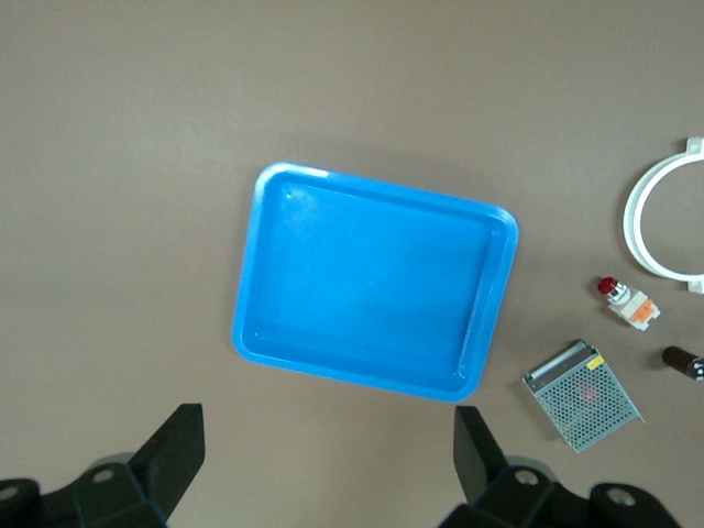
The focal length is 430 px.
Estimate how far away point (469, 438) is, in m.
0.13
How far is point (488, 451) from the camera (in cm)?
11.8
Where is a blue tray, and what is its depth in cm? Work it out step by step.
Pixel: (372, 285)
Opposite edges: (244, 257), (498, 309)
Size in pixels = √((498 − 244)² + (309 − 257)²) = 259 px
Real size ≈ 33.3 cm
Depth = focal length × real size ÷ size in pixels = 430 × 33.3 ÷ 259 = 55.3 cm
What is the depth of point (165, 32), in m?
0.53
